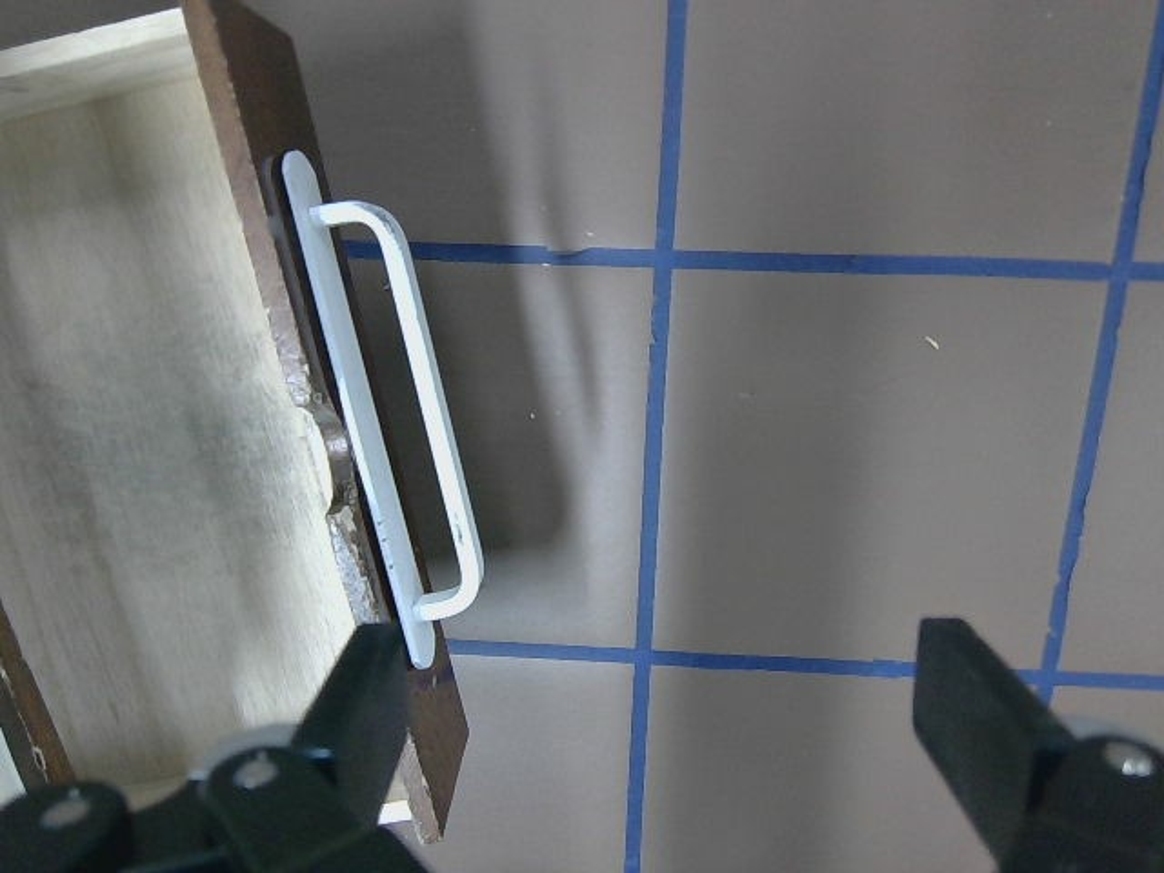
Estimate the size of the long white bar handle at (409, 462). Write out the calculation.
True size: about 16.4 cm
Opposite edges: (343, 202), (449, 618)
Apparent size = sqrt((449 - 343)^2 + (618 - 202)^2) = 429 px
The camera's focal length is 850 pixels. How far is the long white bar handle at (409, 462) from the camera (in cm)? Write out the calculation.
Distance = focal length * true size / apparent size = 850 * 16.4 / 429 = 32.5 cm
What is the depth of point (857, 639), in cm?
50.8
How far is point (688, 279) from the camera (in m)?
0.460
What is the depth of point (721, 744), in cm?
53.2
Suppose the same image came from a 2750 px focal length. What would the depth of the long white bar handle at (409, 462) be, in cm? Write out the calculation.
Distance = focal length * true size / apparent size = 2750 * 16.4 / 429 = 105.1 cm
